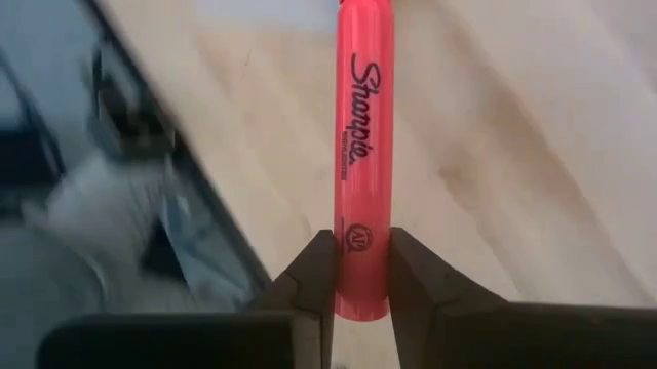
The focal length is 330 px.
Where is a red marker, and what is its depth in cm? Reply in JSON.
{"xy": [365, 19], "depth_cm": 9.0}
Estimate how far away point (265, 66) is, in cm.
21.7
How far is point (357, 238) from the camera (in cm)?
9.3
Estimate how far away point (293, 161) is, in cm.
22.2
